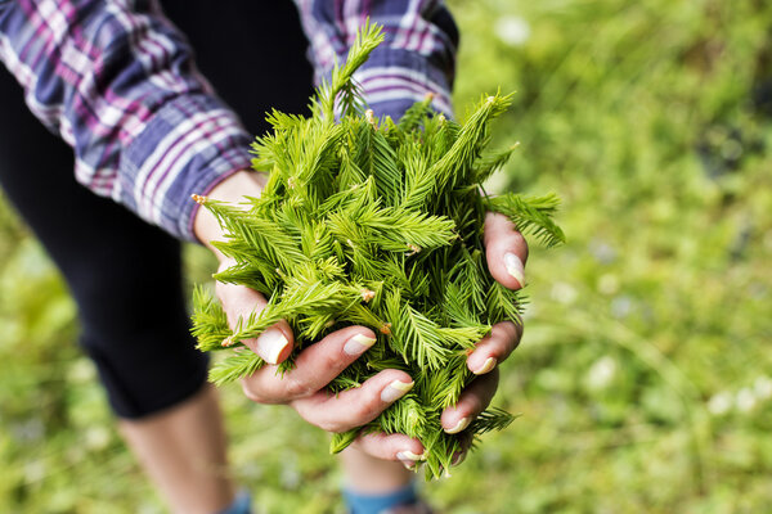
1. Is the breadth of the bundle of fir buds at <375, 251> smaller than 0.45 m?
[A] No [B] Yes
B
2. Depth to the bundle of fir buds at <375, 251>, please.
[A] 5.215 m [B] 0.505 m [C] 1.100 m [D] 2.395 m
B
